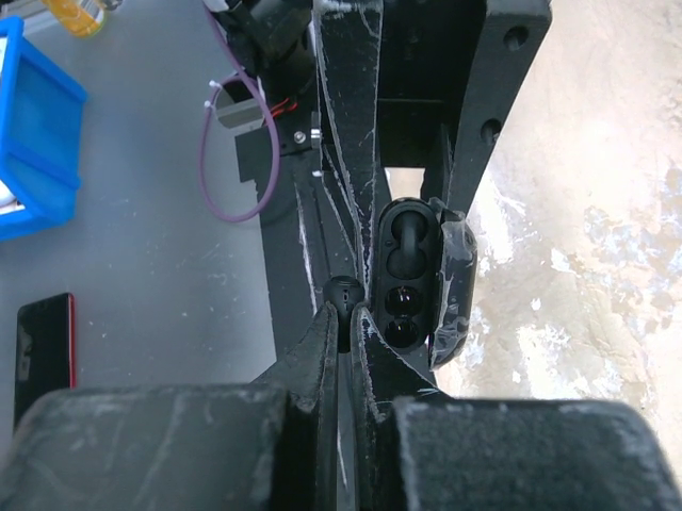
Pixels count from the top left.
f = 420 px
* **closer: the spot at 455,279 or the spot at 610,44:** The spot at 455,279
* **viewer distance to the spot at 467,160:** 16.0 cm
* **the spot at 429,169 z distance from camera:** 19.1 cm
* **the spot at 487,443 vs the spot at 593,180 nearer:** The spot at 487,443
